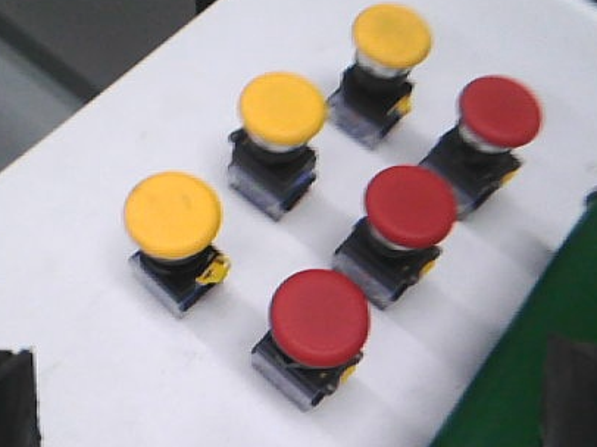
Say which is more distant from the camera: point (331, 144) or point (138, 252).
A: point (138, 252)
B: point (331, 144)
B
How far apart are point (246, 149) and the white table near (83, 393) in real space, point to point?
A: 62 millimeters
B: 132 millimeters
B
Between point (322, 402) and point (112, 90), which is at greater depth?
A: point (322, 402)
B: point (112, 90)
B
